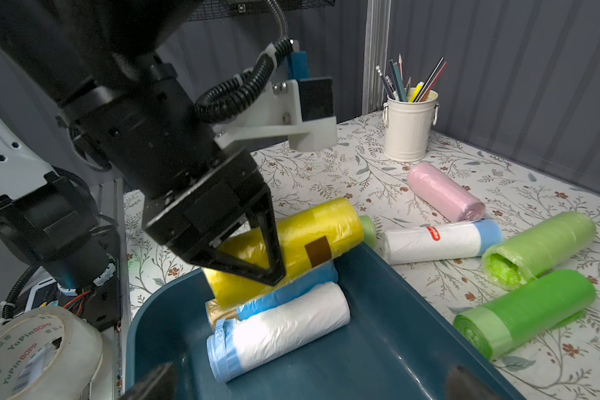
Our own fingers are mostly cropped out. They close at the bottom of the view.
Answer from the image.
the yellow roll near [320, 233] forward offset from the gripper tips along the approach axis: 134mm
